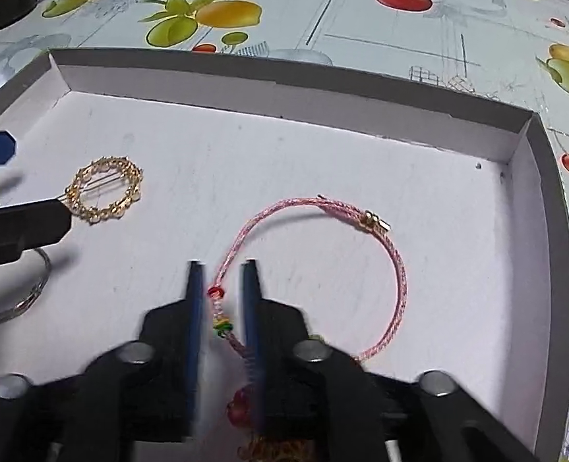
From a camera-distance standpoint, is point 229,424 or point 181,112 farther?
point 181,112

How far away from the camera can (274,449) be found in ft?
0.370

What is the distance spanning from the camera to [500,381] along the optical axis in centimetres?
13.1

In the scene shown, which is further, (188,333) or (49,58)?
(49,58)

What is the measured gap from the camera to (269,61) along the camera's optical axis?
186mm

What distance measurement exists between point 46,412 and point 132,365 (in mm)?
20

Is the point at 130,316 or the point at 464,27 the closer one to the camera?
the point at 130,316

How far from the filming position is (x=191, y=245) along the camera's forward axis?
0.170 meters

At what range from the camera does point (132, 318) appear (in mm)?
151

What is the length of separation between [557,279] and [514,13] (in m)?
0.306

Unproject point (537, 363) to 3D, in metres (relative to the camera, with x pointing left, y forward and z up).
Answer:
(-0.090, 0.117, -0.049)

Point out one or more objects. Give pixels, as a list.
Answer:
- pink cord bracelet (356, 253)

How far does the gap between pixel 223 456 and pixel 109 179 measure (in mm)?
142

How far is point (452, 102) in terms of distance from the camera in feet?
0.569

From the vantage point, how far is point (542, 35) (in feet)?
0.922

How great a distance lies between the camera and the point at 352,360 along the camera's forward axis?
8.2cm

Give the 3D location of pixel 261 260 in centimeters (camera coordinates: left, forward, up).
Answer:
(0.9, 16.6, -1.2)

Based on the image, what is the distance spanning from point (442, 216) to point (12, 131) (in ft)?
0.812
